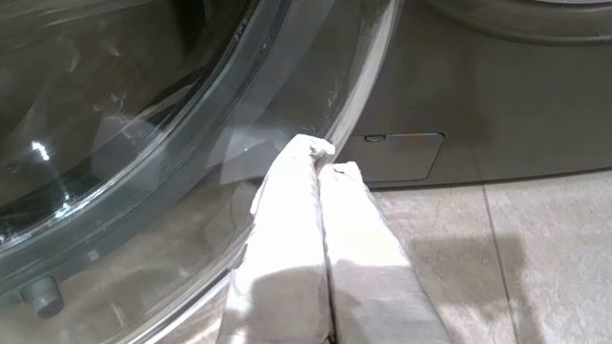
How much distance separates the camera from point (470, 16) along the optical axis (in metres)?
0.54

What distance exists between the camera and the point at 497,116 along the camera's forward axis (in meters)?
0.68

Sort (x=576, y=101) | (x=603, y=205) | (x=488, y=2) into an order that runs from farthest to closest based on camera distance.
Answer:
(x=603, y=205), (x=576, y=101), (x=488, y=2)

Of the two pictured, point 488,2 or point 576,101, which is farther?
point 576,101

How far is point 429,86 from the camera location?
0.62 m

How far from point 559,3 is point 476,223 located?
0.32 metres

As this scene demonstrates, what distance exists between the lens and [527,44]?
1.896 feet

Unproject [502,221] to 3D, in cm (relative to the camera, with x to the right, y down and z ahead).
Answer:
(25.8, 6.7, 80.2)

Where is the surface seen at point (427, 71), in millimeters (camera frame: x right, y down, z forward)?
(117, -98, 597)

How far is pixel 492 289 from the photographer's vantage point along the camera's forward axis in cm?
75.5

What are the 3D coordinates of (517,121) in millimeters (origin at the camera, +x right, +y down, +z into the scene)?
(236, -57, 688)

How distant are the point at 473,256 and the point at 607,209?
200 millimetres

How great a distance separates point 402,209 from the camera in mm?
804

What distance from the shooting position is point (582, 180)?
83.7 centimetres

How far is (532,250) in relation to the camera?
784 mm

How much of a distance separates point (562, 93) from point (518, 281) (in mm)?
246

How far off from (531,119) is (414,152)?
13.4 centimetres

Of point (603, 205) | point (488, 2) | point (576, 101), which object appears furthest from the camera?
point (603, 205)

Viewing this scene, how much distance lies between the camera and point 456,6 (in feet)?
1.76

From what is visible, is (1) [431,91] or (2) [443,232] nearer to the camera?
(1) [431,91]

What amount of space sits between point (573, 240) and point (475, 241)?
0.419ft

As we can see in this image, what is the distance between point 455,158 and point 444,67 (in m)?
0.18

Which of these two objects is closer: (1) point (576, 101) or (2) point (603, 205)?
(1) point (576, 101)
